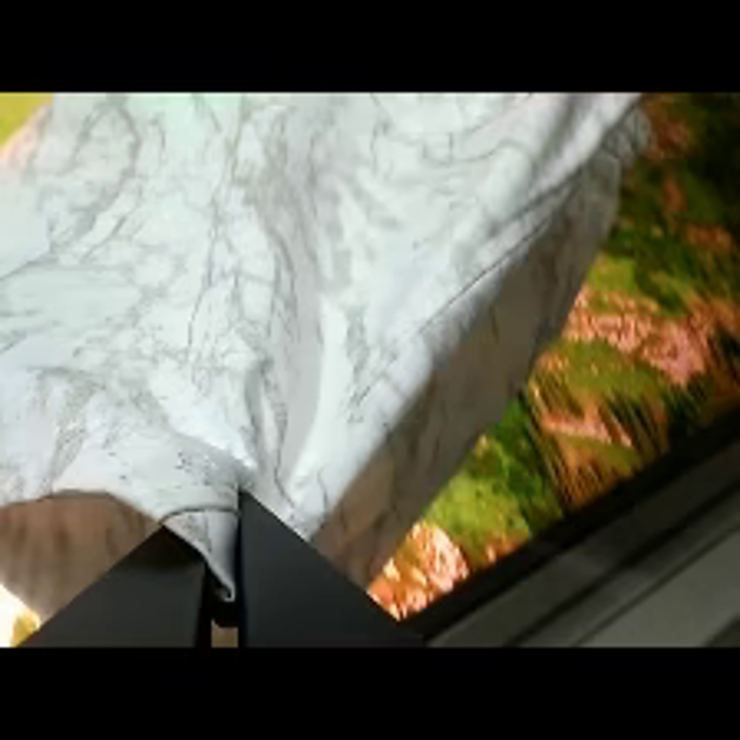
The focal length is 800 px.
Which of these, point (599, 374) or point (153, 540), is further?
point (599, 374)

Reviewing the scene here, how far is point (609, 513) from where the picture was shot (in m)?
0.53

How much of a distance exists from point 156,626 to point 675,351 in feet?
1.79

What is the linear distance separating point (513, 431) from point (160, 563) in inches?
16.42

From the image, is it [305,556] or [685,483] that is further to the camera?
[685,483]

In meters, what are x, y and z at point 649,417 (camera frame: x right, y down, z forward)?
(0.216, 0.023, 0.556)

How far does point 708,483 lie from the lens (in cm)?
56.4

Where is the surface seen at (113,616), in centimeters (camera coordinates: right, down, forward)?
(-3.0, 3.1, 10.5)

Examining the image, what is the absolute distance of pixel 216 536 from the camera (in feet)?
0.44

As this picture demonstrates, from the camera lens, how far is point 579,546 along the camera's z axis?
512 millimetres

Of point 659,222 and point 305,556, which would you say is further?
point 659,222

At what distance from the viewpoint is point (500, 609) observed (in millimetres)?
479

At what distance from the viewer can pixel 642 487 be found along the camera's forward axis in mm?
542

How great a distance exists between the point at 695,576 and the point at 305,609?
0.50m

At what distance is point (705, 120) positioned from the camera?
647 mm

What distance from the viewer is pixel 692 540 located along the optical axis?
1.788ft

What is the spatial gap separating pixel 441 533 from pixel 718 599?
0.684ft

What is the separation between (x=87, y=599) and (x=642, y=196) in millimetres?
592

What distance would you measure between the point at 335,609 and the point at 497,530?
401 millimetres

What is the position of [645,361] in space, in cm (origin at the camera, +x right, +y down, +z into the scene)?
(21.7, -1.6, 56.6)

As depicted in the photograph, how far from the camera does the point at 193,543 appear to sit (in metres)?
0.13
